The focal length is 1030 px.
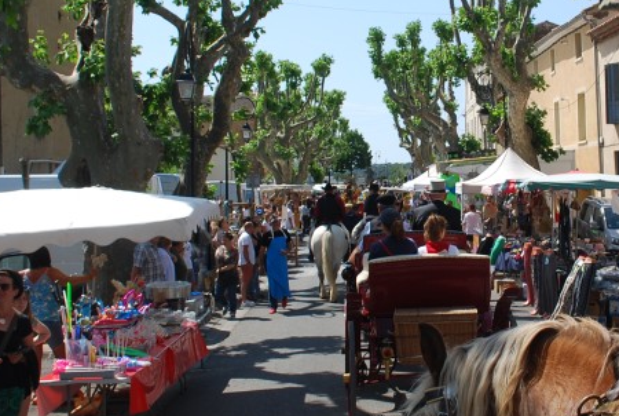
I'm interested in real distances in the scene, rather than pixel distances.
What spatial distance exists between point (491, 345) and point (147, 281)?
11.0m

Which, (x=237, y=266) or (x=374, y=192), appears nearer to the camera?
(x=237, y=266)

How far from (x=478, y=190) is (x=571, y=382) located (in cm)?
2347

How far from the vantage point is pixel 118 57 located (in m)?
15.4

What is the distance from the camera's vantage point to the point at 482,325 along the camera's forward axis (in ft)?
27.8

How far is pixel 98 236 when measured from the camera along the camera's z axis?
34.7ft

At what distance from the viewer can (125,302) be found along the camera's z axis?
1108 centimetres

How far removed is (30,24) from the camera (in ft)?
100

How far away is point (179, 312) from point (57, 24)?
24106 mm

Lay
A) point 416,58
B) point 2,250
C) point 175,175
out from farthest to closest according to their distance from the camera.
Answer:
1. point 416,58
2. point 175,175
3. point 2,250

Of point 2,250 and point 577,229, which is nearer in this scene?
point 2,250

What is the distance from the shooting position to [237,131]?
138ft

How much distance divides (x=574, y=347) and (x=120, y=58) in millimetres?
13002

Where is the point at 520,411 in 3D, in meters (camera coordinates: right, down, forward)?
(0.66, 0.63, 3.19)

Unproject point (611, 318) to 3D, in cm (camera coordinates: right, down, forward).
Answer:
(430, 159, 1440)

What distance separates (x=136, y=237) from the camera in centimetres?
1074

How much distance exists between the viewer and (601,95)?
34446 millimetres

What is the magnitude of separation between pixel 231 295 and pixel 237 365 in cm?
520

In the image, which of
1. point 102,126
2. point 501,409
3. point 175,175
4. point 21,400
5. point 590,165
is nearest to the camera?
point 501,409

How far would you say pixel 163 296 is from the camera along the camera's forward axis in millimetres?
11800

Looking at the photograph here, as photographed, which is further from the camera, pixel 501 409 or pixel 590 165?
pixel 590 165

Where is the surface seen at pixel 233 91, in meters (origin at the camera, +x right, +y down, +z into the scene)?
(-1.55, -2.41, 21.48)

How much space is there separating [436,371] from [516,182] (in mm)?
15730
